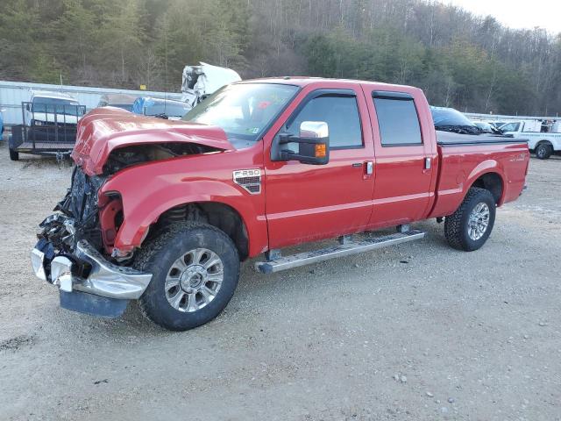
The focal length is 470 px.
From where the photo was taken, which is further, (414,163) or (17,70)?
(17,70)

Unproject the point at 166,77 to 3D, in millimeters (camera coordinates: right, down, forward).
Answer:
(-11150, -12945, 45375)

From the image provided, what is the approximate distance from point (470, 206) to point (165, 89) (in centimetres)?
4208

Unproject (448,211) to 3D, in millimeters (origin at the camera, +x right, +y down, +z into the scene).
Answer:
(2045, 16, 5672)

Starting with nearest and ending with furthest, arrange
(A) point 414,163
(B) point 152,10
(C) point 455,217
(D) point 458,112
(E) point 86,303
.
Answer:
(E) point 86,303 → (A) point 414,163 → (C) point 455,217 → (D) point 458,112 → (B) point 152,10

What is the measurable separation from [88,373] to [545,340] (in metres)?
3.49

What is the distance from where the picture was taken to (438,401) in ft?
9.62

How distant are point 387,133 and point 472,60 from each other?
74.7 metres

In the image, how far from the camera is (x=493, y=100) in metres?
67.3

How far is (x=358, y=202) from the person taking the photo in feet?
15.0

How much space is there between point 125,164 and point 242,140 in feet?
3.18

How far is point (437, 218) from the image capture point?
244 inches

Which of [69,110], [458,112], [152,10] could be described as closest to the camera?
[458,112]

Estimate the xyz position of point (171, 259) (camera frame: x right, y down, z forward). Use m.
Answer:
(-0.79, 0.35, 3.39)

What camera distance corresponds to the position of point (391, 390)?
9.94 ft

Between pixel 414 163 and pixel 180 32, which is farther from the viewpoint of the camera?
pixel 180 32

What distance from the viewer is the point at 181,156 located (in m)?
3.48

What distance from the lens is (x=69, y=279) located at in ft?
10.3

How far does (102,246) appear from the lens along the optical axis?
3572 mm

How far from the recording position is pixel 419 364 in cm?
335

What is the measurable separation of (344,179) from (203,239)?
1526 mm

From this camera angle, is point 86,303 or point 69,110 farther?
point 69,110

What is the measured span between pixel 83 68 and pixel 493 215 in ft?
148
